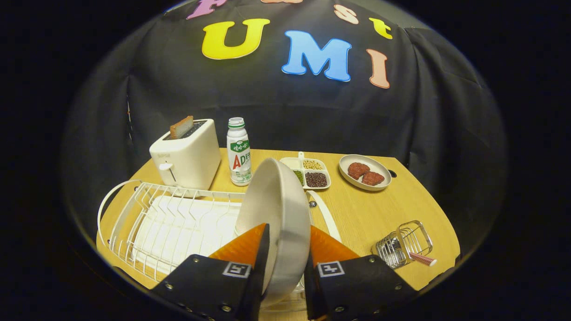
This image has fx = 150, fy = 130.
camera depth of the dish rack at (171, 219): 0.25 meters
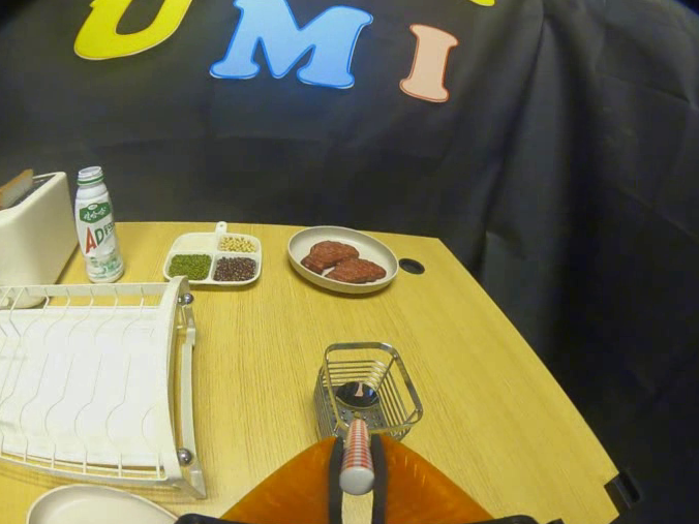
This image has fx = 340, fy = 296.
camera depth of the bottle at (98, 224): 0.38 meters
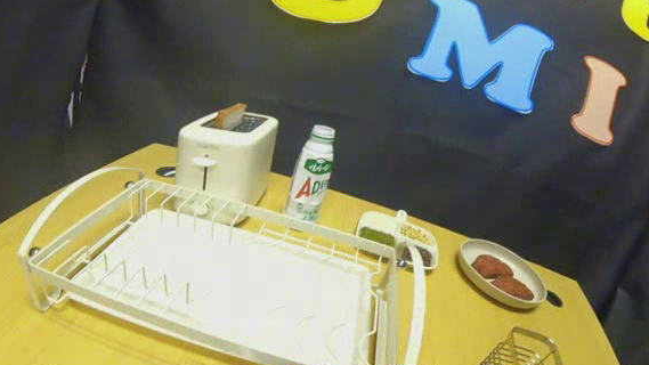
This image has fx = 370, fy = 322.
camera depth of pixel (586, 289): 0.96 meters
